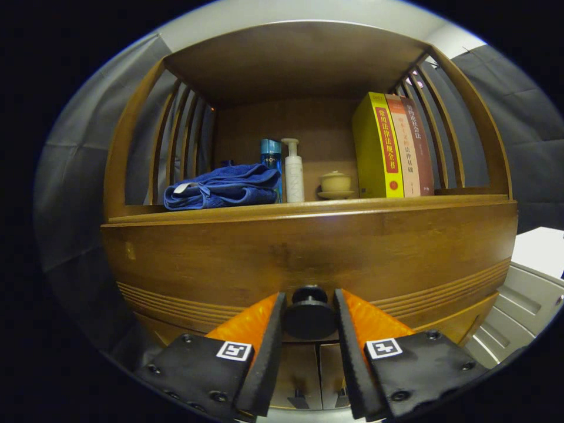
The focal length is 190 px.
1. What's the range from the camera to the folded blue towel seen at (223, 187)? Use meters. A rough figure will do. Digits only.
0.26
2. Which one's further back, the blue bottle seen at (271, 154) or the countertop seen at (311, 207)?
blue bottle
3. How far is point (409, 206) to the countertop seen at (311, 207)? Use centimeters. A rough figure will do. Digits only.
9
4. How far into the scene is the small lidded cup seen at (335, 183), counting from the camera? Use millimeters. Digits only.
420
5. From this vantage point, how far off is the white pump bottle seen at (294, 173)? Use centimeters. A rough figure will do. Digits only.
47
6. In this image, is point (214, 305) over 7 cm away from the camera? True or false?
true
